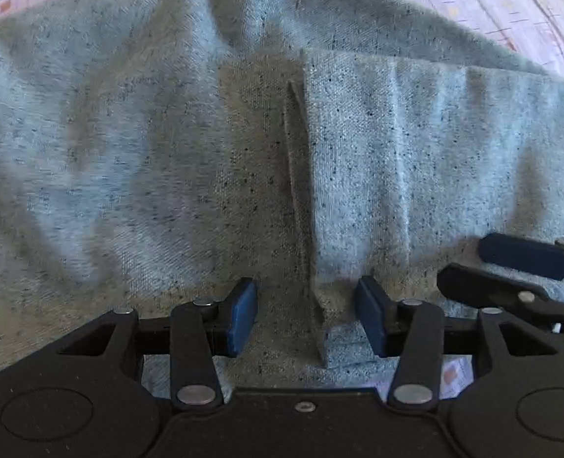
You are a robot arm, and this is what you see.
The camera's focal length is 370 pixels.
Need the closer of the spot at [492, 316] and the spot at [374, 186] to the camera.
the spot at [492, 316]
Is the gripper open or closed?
The gripper is open.
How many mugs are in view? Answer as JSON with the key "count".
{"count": 0}
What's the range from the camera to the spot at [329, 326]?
about 14.2 cm
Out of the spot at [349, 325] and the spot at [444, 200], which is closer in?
the spot at [349, 325]
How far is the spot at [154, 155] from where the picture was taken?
about 15.1 cm
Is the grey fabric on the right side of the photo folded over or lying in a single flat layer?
The grey fabric on the right is folded over.
